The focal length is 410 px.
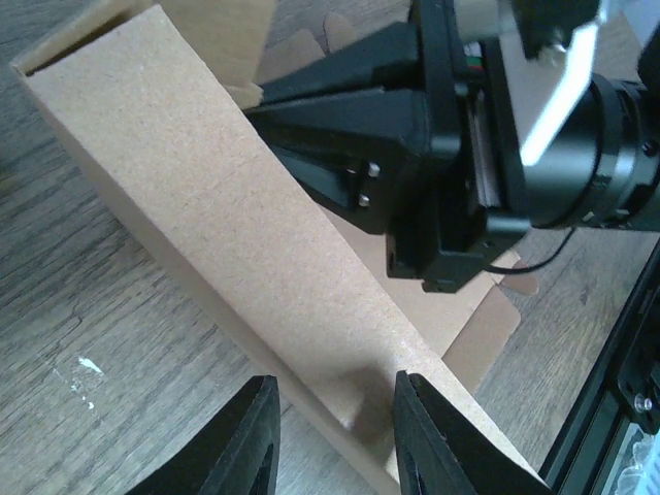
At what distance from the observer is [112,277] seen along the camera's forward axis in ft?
0.616

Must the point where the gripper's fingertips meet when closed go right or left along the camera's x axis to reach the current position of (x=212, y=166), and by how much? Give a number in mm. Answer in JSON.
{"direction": "left", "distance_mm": 27}

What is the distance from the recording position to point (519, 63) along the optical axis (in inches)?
4.48

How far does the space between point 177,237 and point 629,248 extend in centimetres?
44.2

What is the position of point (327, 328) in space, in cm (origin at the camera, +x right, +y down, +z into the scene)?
(-0.2, 1.8, 9.3)

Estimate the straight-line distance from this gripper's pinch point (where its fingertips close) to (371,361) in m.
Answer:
0.012

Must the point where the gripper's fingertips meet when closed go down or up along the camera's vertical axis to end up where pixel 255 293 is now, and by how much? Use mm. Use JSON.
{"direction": "up", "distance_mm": 25}

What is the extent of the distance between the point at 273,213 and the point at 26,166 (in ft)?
0.505

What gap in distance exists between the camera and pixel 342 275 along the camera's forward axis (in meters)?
0.098

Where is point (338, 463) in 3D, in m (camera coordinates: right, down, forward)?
(0.003, 0.118, 0.223)

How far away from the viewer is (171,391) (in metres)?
0.191

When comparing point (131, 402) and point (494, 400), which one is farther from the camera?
point (494, 400)

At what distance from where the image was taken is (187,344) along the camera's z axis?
0.198 metres

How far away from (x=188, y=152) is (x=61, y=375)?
5.64 inches

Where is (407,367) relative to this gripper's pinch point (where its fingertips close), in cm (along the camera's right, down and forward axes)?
(1.7, -0.6, 0.4)

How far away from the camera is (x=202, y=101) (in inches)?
3.46

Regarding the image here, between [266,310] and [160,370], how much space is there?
5.13 inches

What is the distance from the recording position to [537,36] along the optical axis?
89mm

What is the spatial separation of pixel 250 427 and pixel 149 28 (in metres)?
0.084

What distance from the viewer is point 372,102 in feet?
0.398

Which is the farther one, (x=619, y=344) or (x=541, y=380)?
(x=619, y=344)

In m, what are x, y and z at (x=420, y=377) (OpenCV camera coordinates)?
(0.019, 0.027, 0.087)

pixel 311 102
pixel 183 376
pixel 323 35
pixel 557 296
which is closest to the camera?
pixel 311 102

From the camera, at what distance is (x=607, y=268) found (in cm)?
36.8

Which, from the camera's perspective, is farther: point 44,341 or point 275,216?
point 44,341

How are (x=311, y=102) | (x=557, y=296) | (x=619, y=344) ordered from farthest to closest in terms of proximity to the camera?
(x=619, y=344)
(x=557, y=296)
(x=311, y=102)
